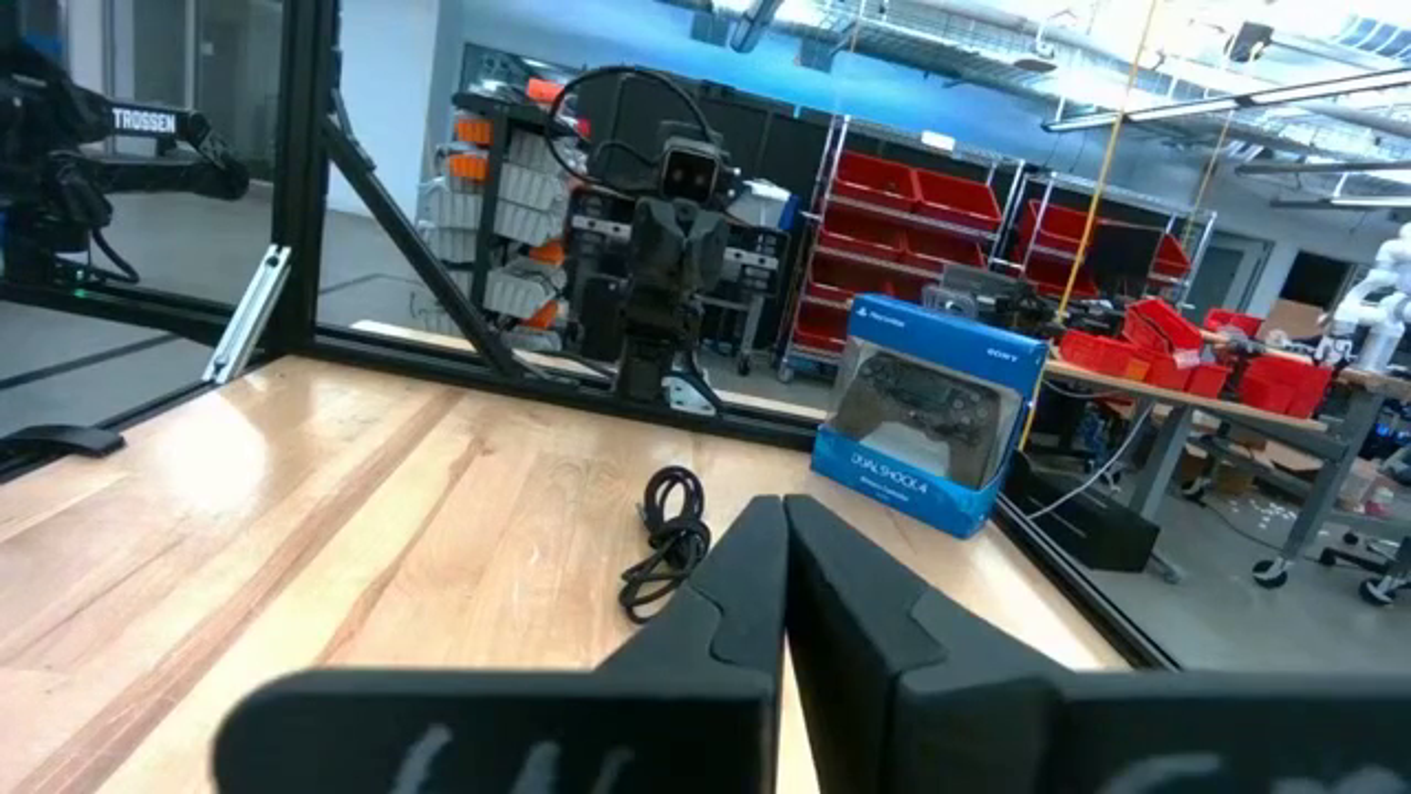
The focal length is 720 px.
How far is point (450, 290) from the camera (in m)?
0.709
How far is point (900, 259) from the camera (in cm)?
382.9
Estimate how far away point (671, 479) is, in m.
0.526
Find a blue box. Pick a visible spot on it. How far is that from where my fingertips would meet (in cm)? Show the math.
Where the fingertips would meet: at (775, 523), depth ~ 10.9 cm
Blue box: at (938, 373), depth ~ 64.3 cm
Forward = object depth - fingertip depth = 64.3 - 10.9 = 53.4 cm
Right of the fingertips ~ 19.7 cm
Down from the fingertips ~ -4.3 cm
Distance = sqrt(forward**2 + right**2 + down**2) = sqrt(53.4**2 + 19.7**2 + (-4.3)**2) = 57.1 cm
